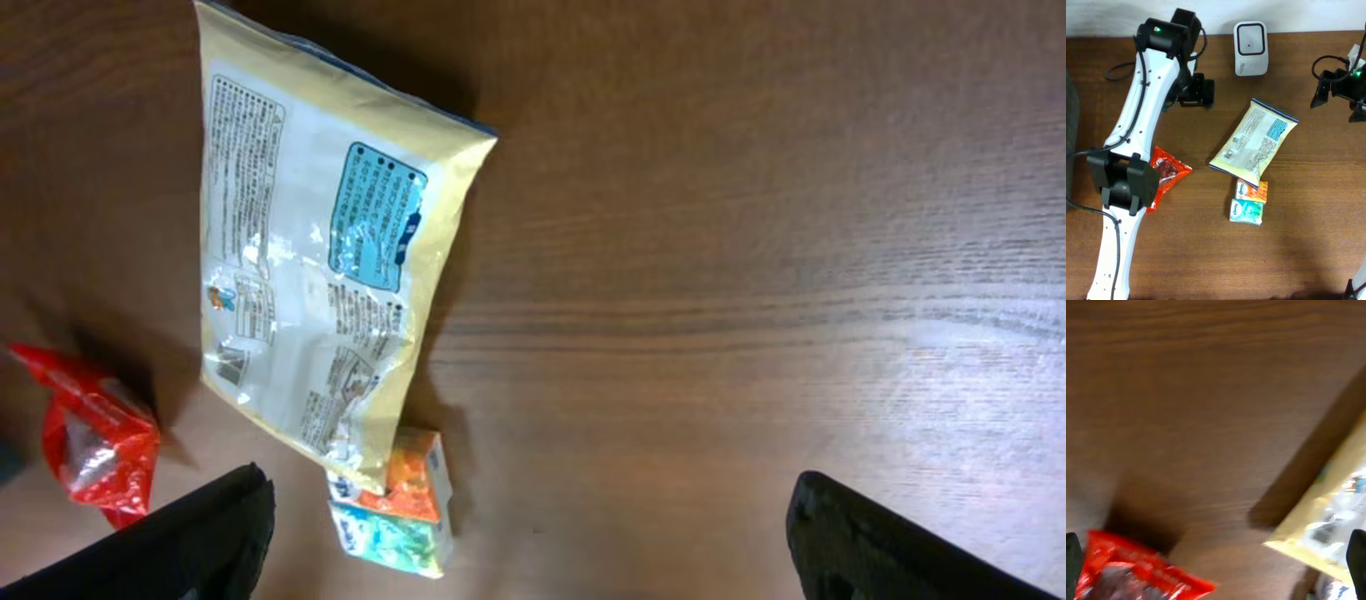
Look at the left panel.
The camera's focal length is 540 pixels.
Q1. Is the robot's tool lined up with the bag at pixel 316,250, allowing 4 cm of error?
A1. no

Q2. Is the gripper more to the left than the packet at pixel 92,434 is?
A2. no

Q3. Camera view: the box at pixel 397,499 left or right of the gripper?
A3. left

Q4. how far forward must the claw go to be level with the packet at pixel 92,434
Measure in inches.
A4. around 8.3 in

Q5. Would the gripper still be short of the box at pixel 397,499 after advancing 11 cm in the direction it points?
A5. yes

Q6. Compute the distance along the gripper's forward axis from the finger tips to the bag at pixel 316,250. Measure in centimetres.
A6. around 14.8 cm

